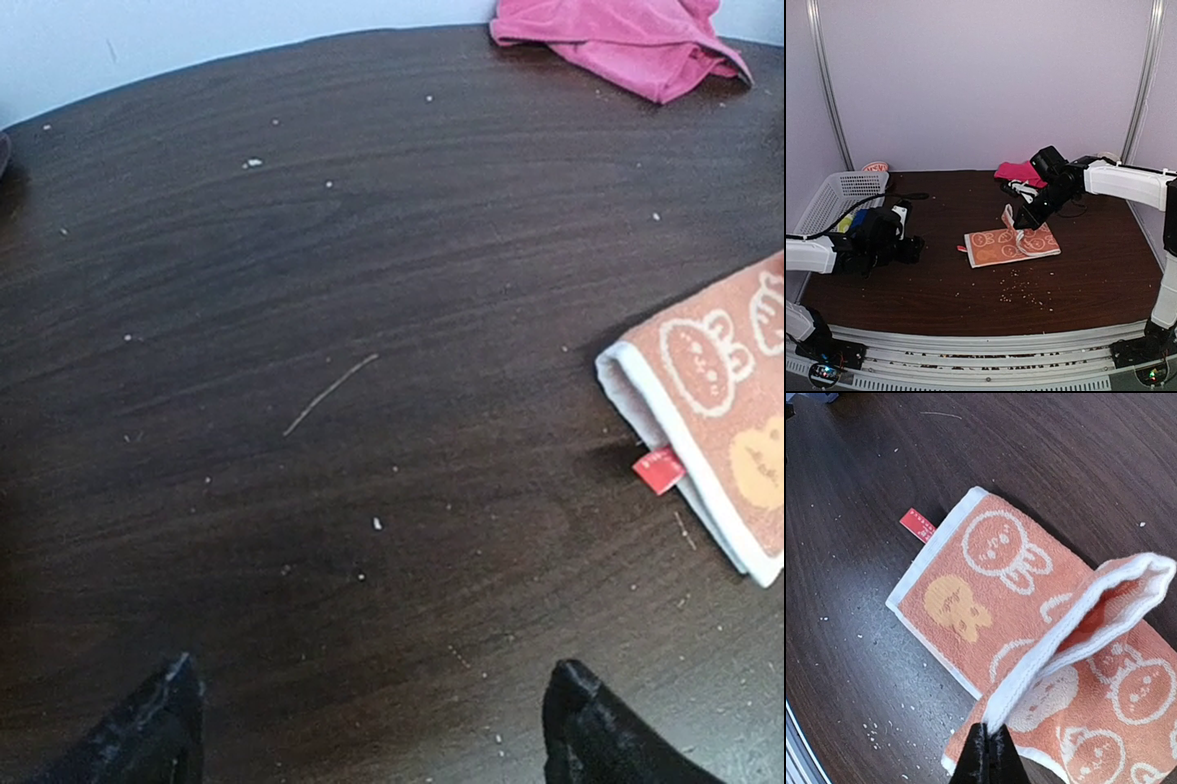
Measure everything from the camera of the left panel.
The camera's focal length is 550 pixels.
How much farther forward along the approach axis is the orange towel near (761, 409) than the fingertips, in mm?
139 mm.

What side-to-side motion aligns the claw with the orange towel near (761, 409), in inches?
Roughly 7.5 in right.

